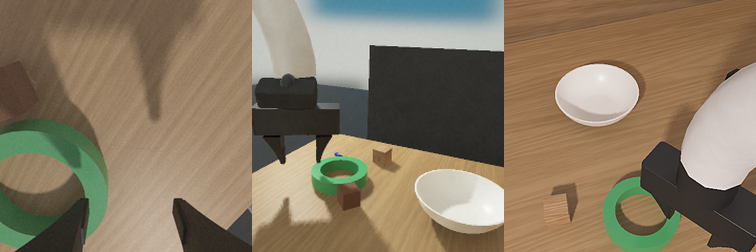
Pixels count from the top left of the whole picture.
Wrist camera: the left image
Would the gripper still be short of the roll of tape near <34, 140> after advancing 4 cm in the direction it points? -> no
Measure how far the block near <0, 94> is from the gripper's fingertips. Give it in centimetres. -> 11.1
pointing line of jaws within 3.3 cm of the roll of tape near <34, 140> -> no
